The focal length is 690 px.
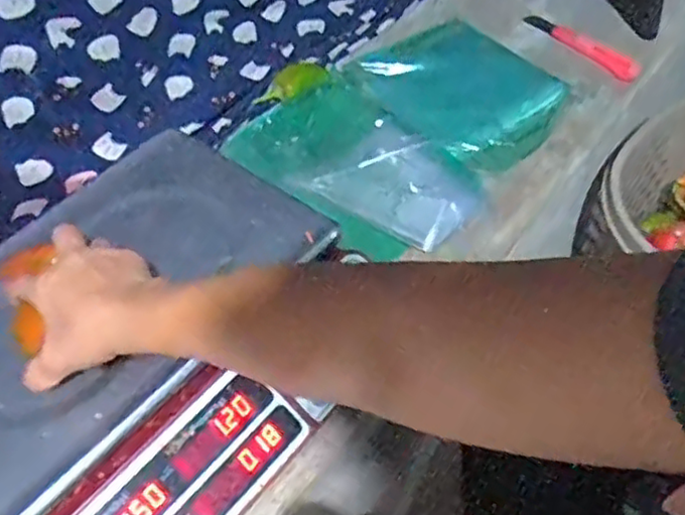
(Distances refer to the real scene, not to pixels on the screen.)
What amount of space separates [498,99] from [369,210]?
214mm

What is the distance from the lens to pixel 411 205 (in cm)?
72.2

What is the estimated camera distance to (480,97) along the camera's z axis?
793 millimetres

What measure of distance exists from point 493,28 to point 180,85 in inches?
17.47

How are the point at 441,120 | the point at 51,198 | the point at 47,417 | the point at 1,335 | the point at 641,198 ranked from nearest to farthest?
the point at 47,417 < the point at 1,335 < the point at 51,198 < the point at 441,120 < the point at 641,198

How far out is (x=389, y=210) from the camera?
0.71m

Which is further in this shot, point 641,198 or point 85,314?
point 641,198

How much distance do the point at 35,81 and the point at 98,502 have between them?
40.4 centimetres

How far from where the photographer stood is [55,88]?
698mm

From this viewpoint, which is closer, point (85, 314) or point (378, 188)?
point (85, 314)

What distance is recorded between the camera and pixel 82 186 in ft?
2.41

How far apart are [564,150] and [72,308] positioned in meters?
0.54

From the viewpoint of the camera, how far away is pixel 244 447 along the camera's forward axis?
539mm

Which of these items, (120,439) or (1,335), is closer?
(120,439)

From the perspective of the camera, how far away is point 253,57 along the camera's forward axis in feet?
2.85

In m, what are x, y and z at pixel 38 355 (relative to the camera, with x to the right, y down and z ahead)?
(-0.204, 0.066, 0.484)

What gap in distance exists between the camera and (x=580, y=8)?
103.6 centimetres

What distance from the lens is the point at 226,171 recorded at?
2.415ft

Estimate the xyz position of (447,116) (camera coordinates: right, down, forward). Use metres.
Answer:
(0.124, -0.166, 0.804)

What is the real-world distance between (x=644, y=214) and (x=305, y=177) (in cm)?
52.5

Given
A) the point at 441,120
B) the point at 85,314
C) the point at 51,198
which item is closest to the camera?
the point at 85,314

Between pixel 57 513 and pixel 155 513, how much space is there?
63 millimetres

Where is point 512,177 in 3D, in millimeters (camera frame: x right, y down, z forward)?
(183, -86, 733)
